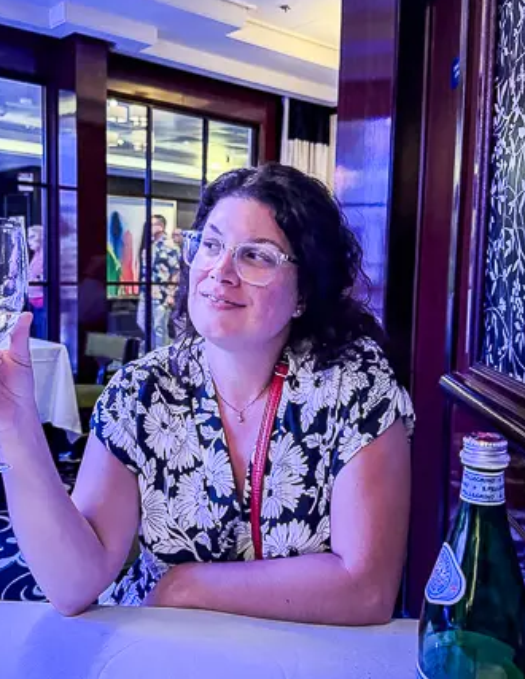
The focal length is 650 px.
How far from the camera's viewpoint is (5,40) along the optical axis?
452 cm

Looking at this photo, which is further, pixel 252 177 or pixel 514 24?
pixel 252 177

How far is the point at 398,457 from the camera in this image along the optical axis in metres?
1.13

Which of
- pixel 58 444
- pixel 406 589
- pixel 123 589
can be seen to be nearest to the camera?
pixel 123 589

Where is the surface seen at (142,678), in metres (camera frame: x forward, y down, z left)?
(0.71, 0.36, 0.13)

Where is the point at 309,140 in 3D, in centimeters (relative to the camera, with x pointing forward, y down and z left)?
(663, -205, -48)

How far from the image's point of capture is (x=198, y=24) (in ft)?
15.2

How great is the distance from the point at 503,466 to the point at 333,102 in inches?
253

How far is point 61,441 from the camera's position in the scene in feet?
14.3

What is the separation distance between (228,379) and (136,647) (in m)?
0.55

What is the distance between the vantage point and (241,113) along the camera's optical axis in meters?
6.10

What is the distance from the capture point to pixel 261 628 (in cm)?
83

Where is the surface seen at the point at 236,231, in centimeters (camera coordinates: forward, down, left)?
(121, -20, 5)

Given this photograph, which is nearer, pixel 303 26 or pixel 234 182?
pixel 234 182

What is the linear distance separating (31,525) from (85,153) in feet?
14.2

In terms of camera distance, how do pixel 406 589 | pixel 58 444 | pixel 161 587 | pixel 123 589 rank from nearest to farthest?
pixel 161 587 → pixel 123 589 → pixel 406 589 → pixel 58 444

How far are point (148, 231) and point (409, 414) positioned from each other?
4.77 m

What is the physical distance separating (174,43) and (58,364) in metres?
2.90

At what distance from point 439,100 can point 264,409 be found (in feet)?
4.60

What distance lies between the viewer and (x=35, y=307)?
4.93 m

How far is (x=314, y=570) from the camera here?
1002 mm

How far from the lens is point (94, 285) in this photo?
5.03 m

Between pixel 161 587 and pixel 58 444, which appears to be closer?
pixel 161 587
